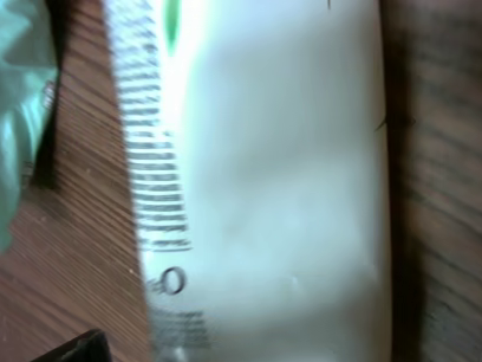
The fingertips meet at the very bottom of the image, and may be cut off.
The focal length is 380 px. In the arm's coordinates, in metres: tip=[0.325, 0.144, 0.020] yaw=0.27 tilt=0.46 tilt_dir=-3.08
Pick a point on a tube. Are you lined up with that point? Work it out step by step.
Tube: pixel (248, 75)
Spot straight below the gripper: (293, 352)
Gap right in the image ≈ -0.005 m
Gap up in the image ≈ 0.064 m
Image right, in the arm's axes = (cos(yaw), sin(yaw)) = (cos(0.27), sin(0.27)) = (0.964, 0.267)
Image up, in the arm's axes = (-sin(yaw), cos(yaw)) = (-0.267, 0.964)
Move = gap right * image right + gap up * image up = -0.005 * (0.964, 0.267) + 0.064 * (-0.267, 0.964) = (-0.022, 0.060) m
Target = tip + move = (0.325, 0.144) + (-0.022, 0.060) = (0.303, 0.204) m
Length of the move = sqrt((-0.022)^2 + 0.060^2) = 0.064 m
Lined up (within 0.02 m)? 0.064 >= 0.02, so no
